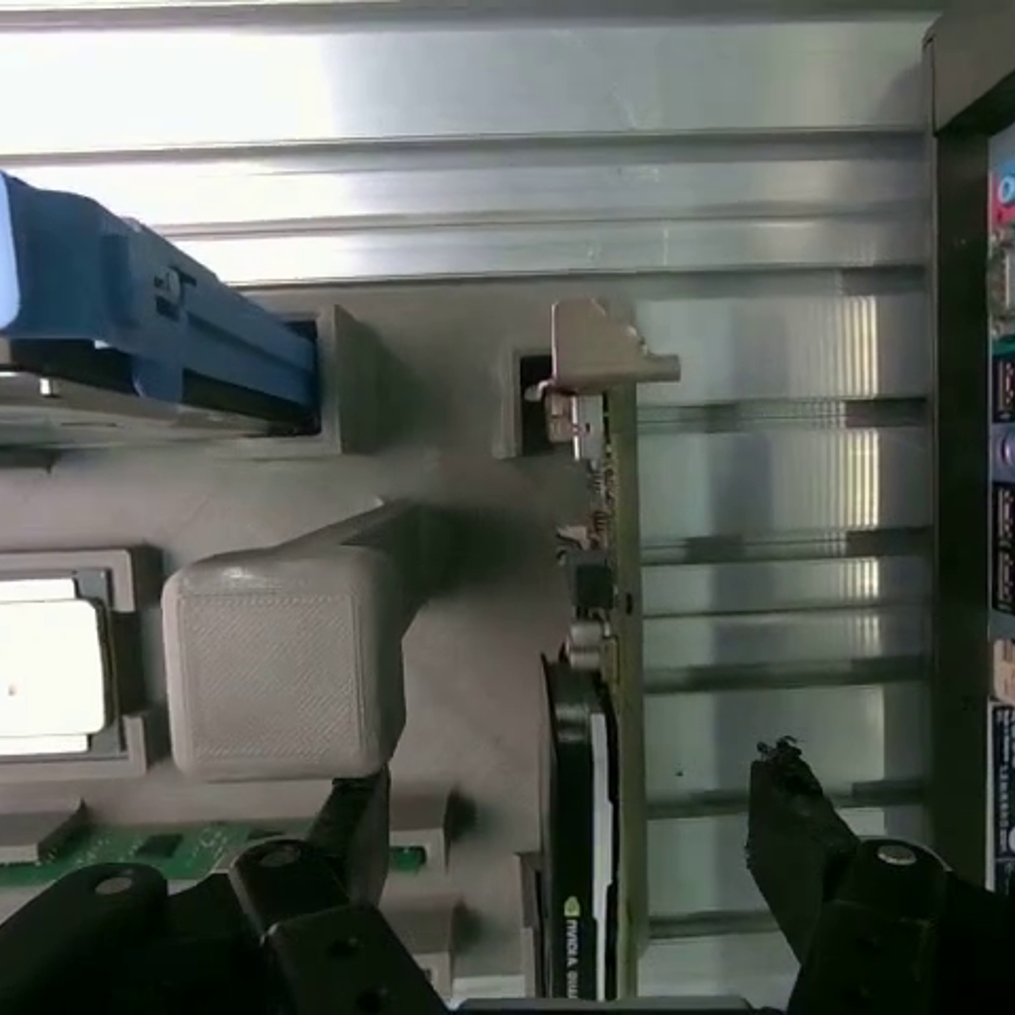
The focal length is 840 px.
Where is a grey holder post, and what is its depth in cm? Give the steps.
Pixel: (284, 654)
Edge pixels: (166, 645), (401, 639)
Apparent size = √((401 − 166)² + (645 − 639)²) = 235 px
Real size ≈ 3.0 cm
Depth = focal length × real size / apparent size = 840 × 3.0 / 235 = 10.7 cm
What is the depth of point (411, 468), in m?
0.244
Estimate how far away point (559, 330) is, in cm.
12.2
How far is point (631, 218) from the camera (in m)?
0.245
